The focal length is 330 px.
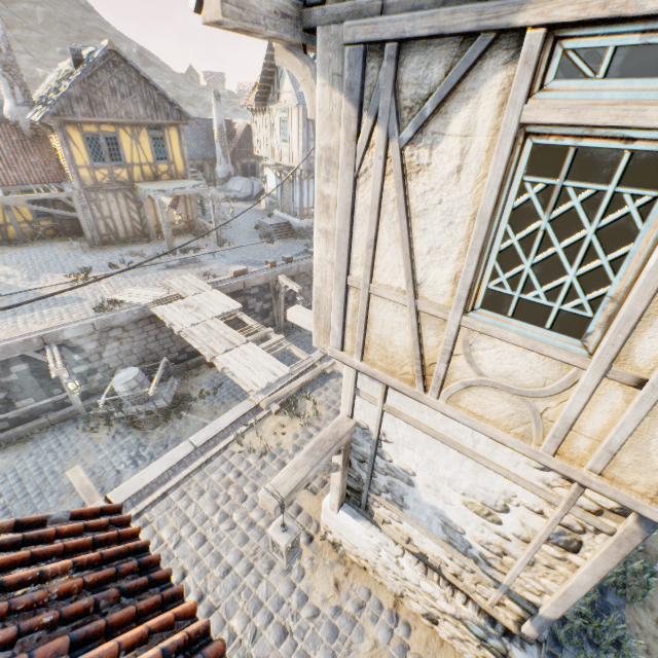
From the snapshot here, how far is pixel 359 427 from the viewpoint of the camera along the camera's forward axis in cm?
455

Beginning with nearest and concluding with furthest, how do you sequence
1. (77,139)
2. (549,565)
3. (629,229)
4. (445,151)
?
(629,229), (445,151), (549,565), (77,139)

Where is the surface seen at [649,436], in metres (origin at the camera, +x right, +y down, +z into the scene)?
(2.20, 0.74, 2.26)

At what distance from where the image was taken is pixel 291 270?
16.8m

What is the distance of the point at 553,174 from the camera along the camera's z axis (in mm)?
2020

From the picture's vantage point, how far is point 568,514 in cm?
310

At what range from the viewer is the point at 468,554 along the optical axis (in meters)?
4.20

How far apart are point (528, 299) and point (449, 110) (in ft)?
4.67

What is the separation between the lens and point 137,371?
11656 mm

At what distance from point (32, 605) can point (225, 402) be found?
1130cm

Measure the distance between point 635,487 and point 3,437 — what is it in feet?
51.9

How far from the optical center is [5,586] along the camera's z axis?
2150mm

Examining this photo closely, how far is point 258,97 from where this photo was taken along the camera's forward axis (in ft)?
64.1

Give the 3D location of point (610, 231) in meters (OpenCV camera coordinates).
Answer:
(1.68, -0.58, 1.96)

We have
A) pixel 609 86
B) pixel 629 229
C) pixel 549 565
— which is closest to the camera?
pixel 609 86

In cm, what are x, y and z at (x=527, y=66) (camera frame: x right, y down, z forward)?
(113, -149, 187)

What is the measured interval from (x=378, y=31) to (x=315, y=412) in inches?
293

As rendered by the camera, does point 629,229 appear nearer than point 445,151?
Yes

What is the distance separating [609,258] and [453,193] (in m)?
1.06

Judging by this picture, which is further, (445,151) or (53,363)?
(53,363)

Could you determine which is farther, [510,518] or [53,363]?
[53,363]

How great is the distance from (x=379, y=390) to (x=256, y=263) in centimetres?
1431

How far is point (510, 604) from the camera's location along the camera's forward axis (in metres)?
4.08
